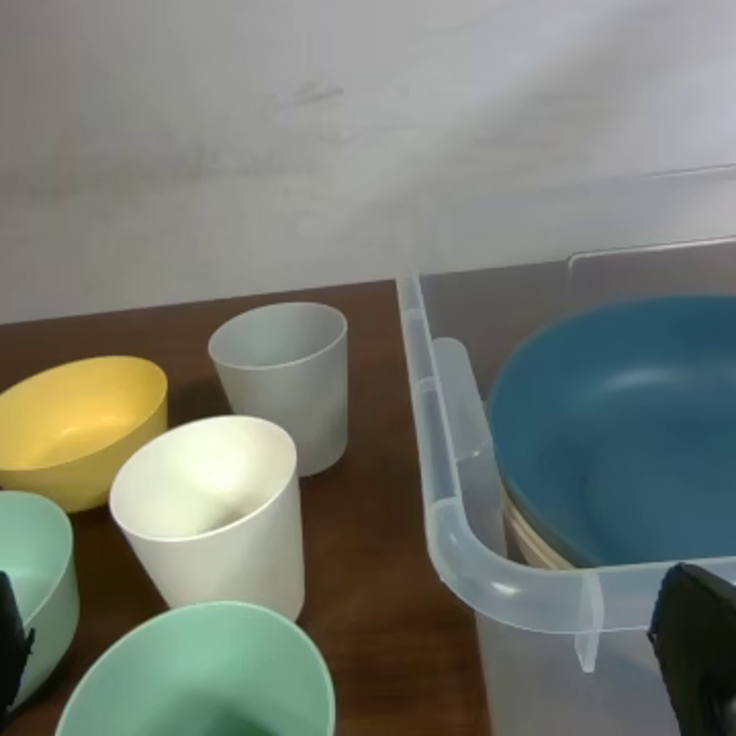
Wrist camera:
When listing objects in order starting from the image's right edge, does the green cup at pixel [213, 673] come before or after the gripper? after
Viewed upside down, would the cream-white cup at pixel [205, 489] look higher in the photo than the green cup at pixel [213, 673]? no
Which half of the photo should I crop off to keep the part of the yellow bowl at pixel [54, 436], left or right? right
